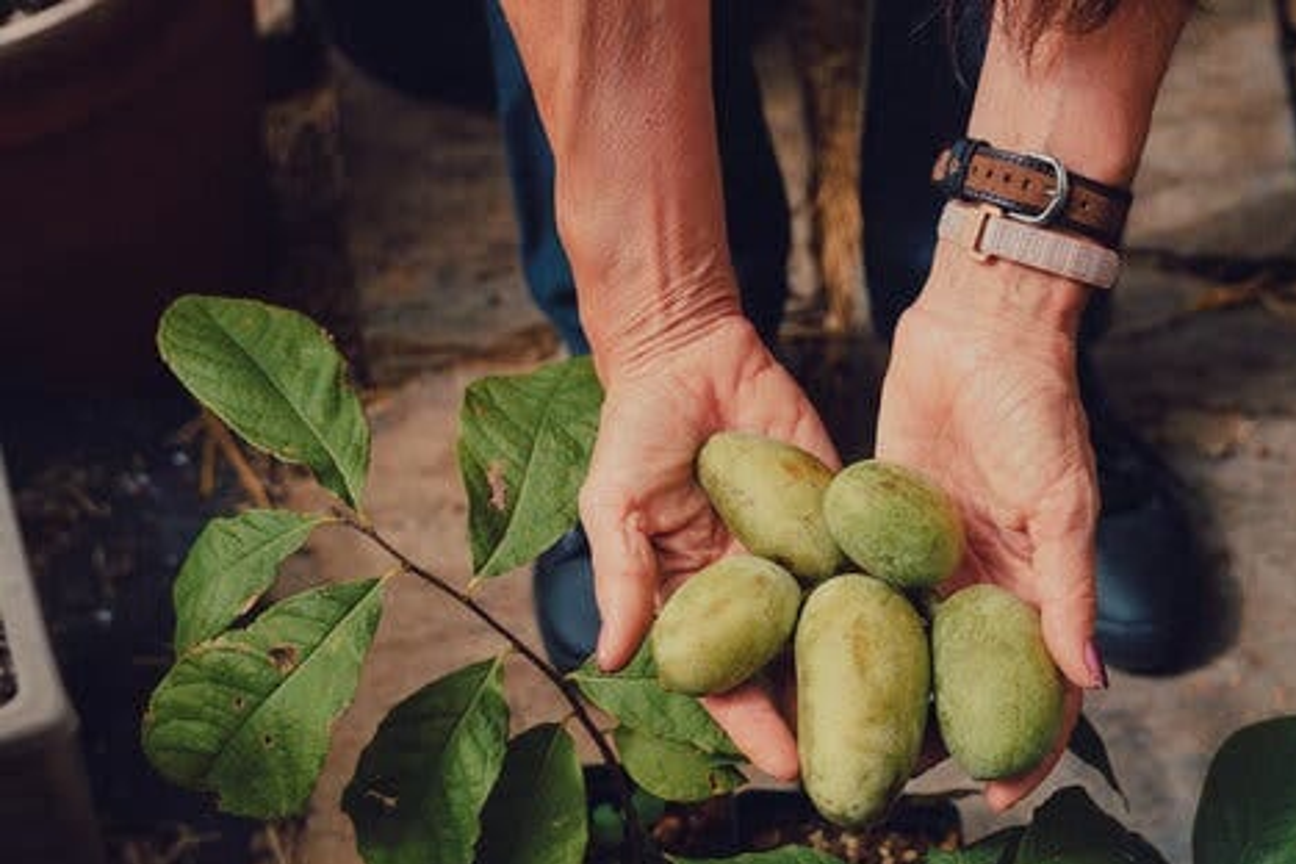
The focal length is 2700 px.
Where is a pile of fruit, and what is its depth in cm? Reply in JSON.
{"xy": [857, 627], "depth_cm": 93.2}
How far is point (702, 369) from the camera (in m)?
1.065
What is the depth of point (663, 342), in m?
1.069
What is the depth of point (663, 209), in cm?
107.0
